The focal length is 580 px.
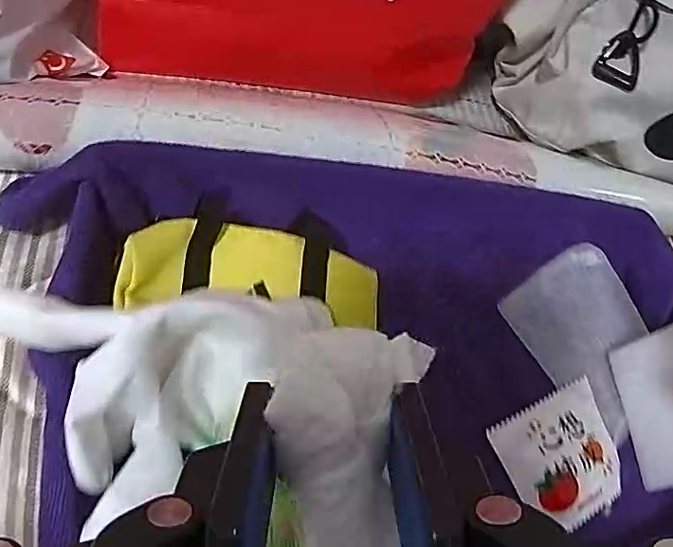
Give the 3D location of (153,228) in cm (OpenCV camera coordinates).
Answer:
(-7.2, -1.7, 22.2)

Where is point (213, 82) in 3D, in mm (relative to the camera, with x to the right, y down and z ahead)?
(-72, -112, 326)

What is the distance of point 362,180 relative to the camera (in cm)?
27.6

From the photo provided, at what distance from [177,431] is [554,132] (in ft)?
1.01

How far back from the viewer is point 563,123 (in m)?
0.35

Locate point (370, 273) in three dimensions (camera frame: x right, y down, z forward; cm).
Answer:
(1.4, 0.0, 24.5)

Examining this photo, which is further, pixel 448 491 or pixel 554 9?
pixel 554 9

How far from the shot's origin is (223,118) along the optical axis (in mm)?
263

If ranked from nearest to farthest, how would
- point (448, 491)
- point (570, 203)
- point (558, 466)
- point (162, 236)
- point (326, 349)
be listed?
point (448, 491) < point (326, 349) < point (162, 236) < point (558, 466) < point (570, 203)

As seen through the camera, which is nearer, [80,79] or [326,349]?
[326,349]

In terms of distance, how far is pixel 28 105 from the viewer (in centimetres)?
23.4

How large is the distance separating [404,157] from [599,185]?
0.14 metres

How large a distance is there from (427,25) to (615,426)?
24.4 centimetres

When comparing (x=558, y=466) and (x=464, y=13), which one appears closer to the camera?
(x=558, y=466)

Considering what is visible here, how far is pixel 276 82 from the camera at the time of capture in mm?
331

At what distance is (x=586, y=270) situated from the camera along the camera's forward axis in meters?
0.32

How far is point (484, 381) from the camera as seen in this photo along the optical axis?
0.27 meters

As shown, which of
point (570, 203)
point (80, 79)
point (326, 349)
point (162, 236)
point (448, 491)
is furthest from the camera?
point (570, 203)

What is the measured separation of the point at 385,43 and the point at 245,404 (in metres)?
0.27

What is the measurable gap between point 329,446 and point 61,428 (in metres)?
0.12

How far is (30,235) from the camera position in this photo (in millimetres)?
242

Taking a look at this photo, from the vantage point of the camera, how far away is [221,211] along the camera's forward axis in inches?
9.56

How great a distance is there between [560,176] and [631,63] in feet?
0.32
